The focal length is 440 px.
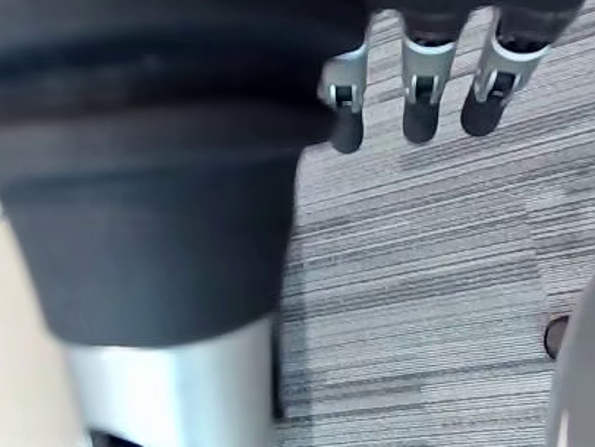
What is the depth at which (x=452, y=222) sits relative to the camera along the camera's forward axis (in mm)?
579

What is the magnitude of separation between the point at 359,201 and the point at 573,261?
29.9 centimetres

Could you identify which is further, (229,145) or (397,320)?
(397,320)

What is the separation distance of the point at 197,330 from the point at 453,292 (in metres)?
0.55

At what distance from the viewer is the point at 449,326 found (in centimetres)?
54.3

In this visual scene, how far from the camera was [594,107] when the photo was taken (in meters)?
0.53

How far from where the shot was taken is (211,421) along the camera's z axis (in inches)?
2.13

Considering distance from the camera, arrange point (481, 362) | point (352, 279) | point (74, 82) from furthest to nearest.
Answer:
1. point (352, 279)
2. point (481, 362)
3. point (74, 82)

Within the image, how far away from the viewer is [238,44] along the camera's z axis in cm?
4.6

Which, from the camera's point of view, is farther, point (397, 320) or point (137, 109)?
point (397, 320)

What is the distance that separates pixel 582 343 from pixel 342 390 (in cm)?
52.8

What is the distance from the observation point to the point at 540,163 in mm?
540

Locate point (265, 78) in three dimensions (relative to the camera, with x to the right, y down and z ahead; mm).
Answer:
(-3, -16, 49)

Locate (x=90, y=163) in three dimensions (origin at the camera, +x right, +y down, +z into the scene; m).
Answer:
(-0.019, -0.006, 0.045)

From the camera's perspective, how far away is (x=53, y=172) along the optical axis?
0.147 ft

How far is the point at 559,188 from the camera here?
20.45 inches

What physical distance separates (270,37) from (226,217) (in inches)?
0.76

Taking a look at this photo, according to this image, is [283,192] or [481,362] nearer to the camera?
[283,192]

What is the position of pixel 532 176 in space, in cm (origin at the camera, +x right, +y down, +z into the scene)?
(30.1, -6.1, 54.0)

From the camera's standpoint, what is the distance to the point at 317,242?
0.68 m

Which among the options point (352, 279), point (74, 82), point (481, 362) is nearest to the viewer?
point (74, 82)

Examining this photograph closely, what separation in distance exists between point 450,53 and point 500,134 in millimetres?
503
